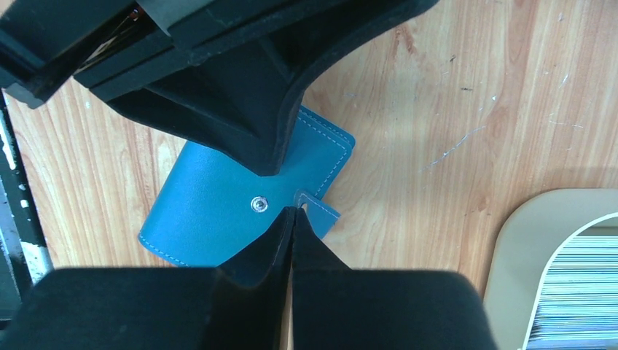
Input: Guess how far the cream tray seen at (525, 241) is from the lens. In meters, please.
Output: 0.170
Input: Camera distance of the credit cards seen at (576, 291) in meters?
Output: 0.167
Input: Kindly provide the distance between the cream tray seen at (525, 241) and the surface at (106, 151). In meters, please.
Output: 0.232
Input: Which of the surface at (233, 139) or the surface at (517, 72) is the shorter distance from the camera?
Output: surface at (233, 139)
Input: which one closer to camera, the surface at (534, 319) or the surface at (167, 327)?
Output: surface at (167, 327)
